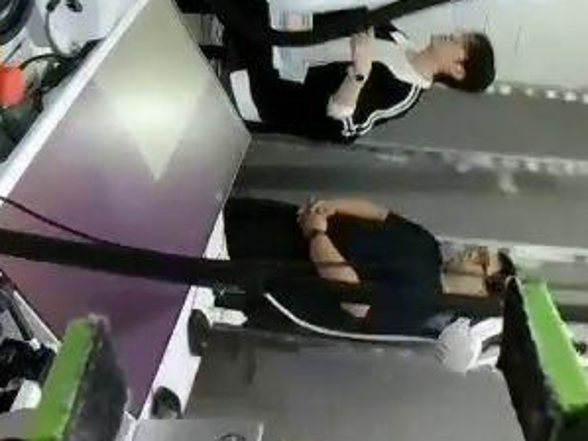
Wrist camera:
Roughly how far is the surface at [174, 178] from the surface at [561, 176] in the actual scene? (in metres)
2.833

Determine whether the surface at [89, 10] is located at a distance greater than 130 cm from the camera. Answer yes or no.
no

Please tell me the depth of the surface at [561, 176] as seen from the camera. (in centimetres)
346.4

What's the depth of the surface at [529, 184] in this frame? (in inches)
135.5

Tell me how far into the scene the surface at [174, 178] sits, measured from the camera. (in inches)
43.2

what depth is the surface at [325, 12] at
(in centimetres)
75.6

